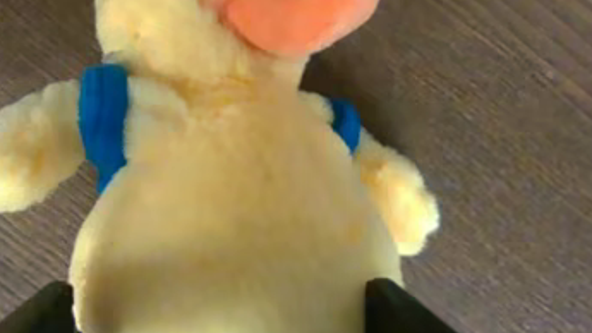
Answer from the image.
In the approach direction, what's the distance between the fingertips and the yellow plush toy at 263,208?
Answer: 0.3 inches
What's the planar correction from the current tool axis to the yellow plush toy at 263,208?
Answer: Right by 0.3 inches; up by 0.6 inches
